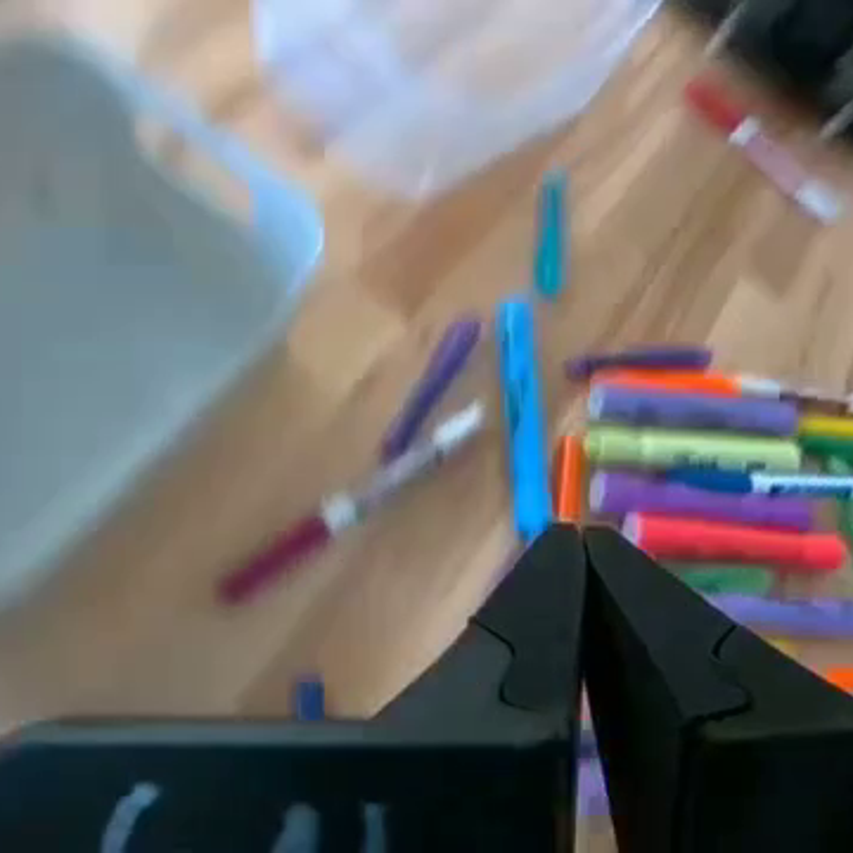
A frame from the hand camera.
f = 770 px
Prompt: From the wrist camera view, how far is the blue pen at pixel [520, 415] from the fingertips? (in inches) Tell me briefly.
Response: approx 9.7 inches

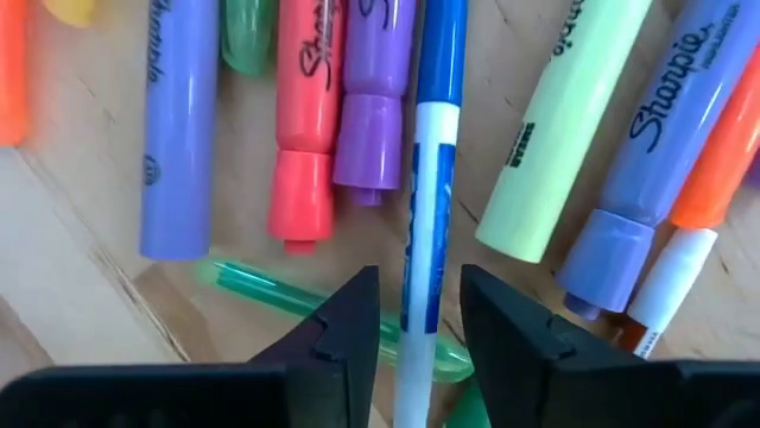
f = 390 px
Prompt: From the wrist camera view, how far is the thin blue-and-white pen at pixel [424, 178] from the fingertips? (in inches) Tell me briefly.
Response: approx 1.2 inches

